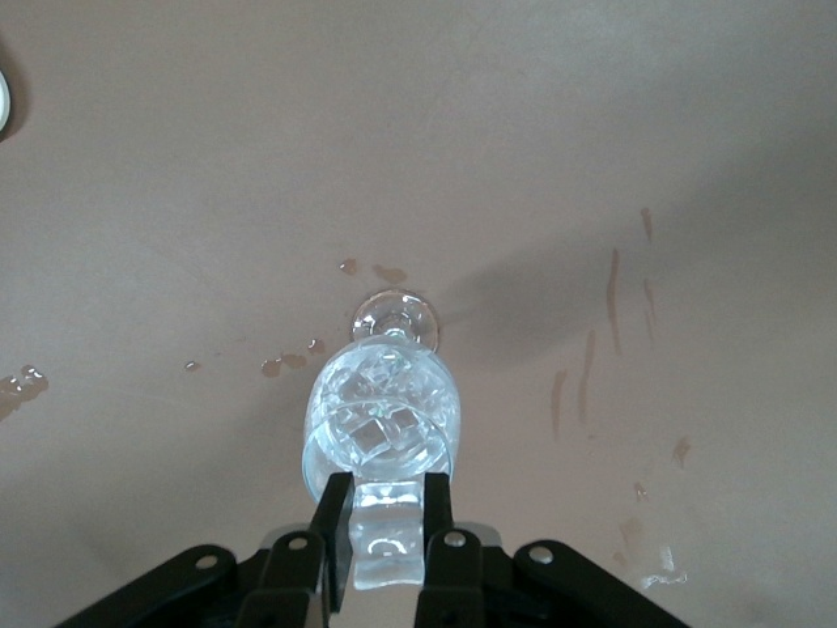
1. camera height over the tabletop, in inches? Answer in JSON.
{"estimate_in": 15.1}
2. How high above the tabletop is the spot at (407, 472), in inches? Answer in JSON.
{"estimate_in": 8.9}
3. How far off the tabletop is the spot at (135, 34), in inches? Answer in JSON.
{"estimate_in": 0.0}
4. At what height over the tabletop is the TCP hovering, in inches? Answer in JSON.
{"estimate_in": 9.5}
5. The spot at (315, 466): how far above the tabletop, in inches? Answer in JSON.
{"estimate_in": 8.7}
